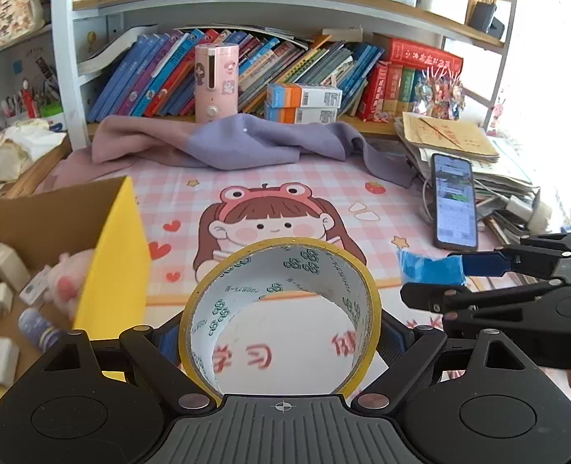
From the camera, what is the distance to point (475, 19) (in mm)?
450

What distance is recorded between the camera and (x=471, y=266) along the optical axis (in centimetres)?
20.1

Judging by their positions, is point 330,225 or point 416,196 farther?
point 416,196

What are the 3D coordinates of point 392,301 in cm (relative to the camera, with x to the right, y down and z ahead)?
(12.0, 7.7, 32.3)

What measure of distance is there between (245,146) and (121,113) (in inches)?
12.94

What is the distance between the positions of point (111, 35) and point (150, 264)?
2.270 ft

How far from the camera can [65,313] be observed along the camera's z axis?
0.230m

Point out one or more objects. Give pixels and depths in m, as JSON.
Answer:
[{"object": "tape roll", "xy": [282, 316], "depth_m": 0.299}, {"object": "yellow box", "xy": [120, 250], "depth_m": 0.227}, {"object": "smooth printed table", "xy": [317, 185], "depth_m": 0.499}]

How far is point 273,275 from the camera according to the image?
153mm

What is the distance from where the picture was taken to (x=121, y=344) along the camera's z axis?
8.1 centimetres

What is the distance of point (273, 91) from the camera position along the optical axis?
535 mm

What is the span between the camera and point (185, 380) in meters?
0.066

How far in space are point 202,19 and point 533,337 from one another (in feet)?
2.725

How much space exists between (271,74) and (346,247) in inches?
16.46

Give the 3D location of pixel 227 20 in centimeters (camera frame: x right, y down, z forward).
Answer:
(-14.3, -52.2, 61.2)

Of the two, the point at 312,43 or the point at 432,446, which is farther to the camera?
the point at 312,43

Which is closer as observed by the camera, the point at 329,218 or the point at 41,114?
the point at 329,218

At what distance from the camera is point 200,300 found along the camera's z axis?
12.6 cm
